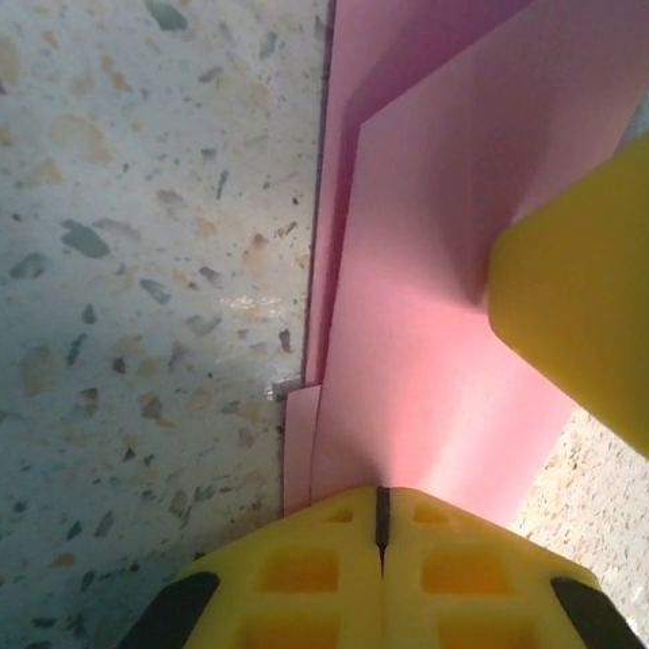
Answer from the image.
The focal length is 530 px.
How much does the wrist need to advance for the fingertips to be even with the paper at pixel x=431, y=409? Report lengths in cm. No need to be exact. The paper at pixel x=431, y=409 lies ahead of the gripper tips, along the gripper axis, by 1 cm.
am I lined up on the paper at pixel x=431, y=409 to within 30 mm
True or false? true
